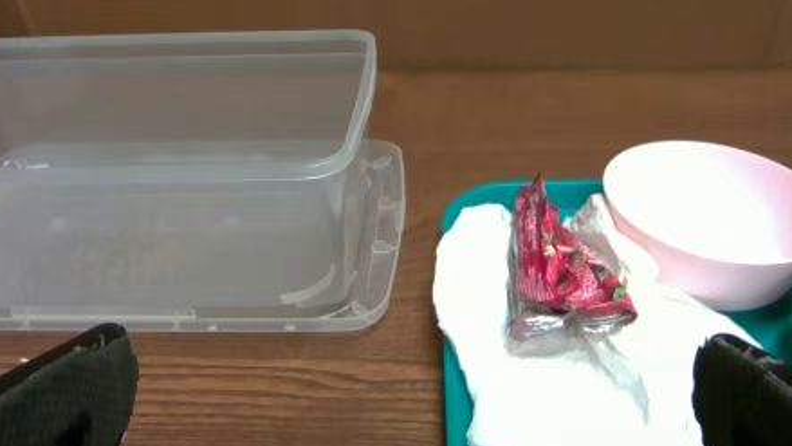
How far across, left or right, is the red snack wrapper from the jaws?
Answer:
76 millimeters right
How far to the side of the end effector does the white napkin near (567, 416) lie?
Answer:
64 millimeters right
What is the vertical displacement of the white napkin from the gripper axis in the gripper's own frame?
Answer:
141 millimeters down
